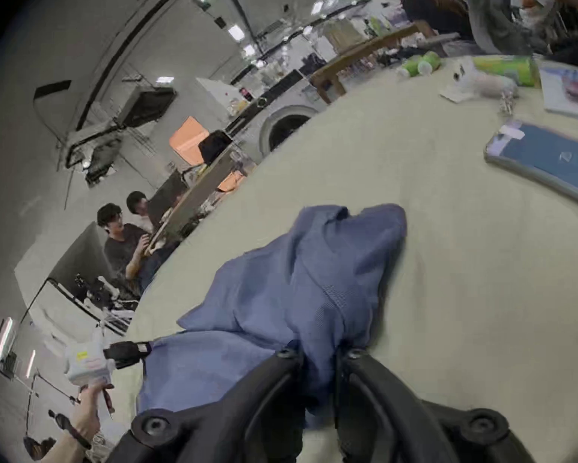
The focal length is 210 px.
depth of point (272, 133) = 4.1 feet
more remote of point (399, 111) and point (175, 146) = point (175, 146)
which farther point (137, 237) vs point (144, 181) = point (144, 181)
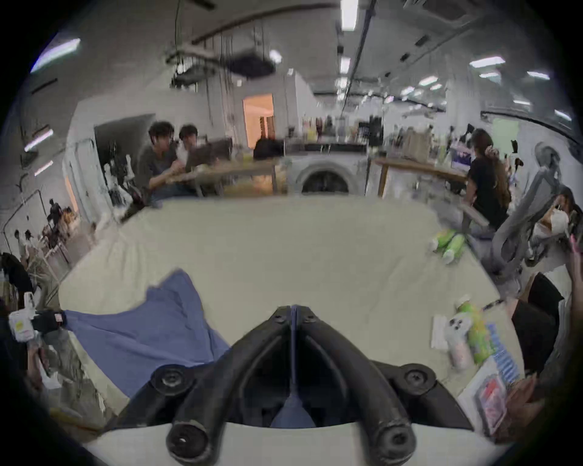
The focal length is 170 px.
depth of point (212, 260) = 1.7 feet
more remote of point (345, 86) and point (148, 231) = point (345, 86)
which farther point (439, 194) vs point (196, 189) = point (439, 194)
